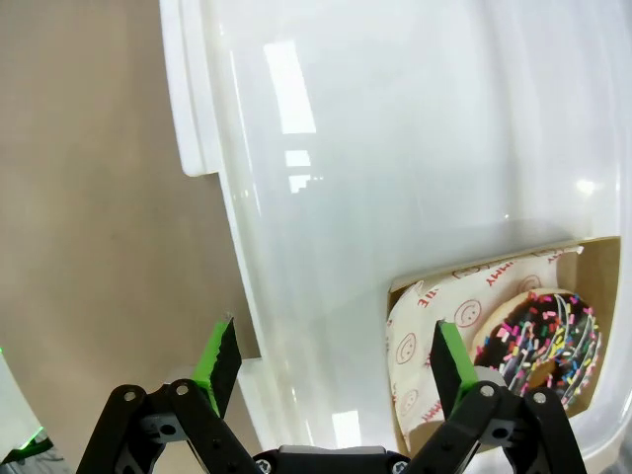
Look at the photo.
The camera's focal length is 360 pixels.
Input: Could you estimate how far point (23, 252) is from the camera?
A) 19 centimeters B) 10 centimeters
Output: A
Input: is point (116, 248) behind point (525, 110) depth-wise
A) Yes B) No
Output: A
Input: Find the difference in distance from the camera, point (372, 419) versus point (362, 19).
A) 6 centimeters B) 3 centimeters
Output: A
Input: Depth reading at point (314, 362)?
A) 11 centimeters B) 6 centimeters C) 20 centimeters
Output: C
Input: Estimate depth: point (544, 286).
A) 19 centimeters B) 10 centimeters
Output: A
